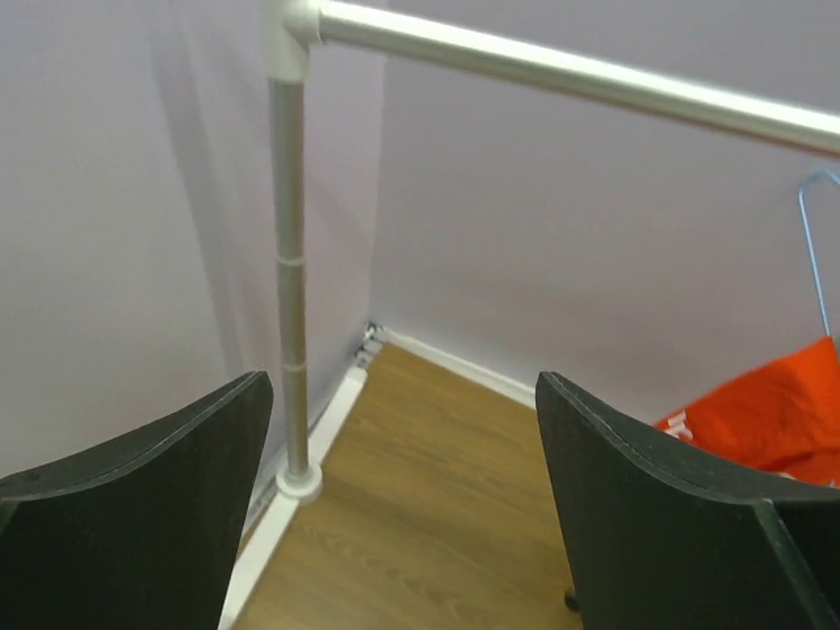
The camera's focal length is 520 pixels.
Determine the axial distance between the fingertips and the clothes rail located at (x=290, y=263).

19.4 cm

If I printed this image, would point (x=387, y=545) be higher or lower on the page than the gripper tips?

lower

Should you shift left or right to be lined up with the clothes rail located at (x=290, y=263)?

left

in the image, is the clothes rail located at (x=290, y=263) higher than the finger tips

yes

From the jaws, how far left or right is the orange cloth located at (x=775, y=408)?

right by 30.7 cm

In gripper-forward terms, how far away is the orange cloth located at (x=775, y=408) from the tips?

14.0 cm

